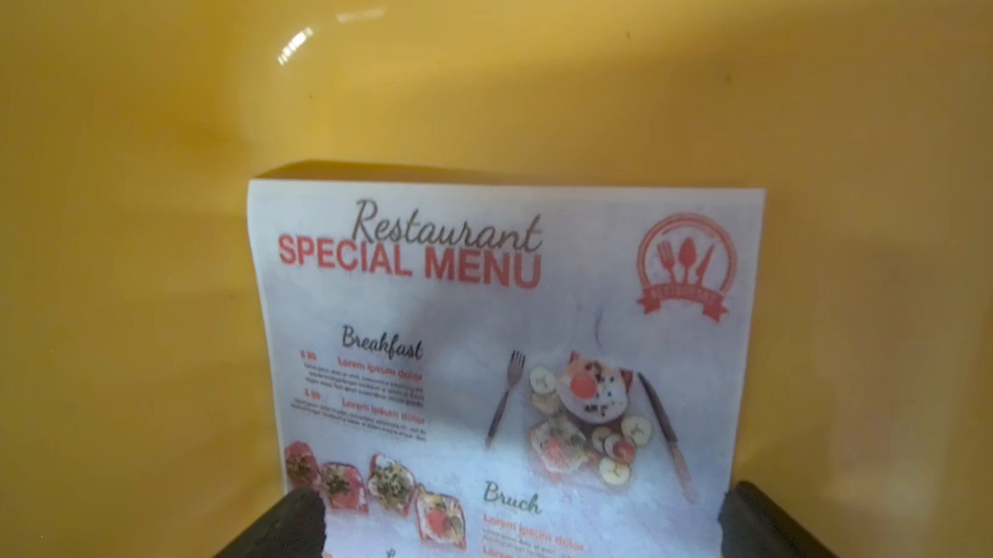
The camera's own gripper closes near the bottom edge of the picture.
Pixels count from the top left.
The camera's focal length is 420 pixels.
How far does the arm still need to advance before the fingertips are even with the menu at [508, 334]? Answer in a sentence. Along the gripper's pointing direction, the menu at [508, 334] lies ahead of the fingertips by 28 mm.
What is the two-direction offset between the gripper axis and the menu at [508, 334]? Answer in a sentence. Aligning the claw with the menu at [508, 334] in the tool frame takes 4 mm to the left and 29 mm up.
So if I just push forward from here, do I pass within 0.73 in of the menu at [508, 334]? nope
